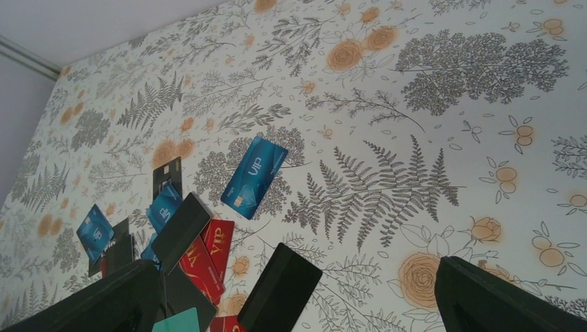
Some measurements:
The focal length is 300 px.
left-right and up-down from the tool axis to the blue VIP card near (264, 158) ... 4.3 centimetres to the left, 6.1 centimetres down
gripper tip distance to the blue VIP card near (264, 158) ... 24.4 centimetres
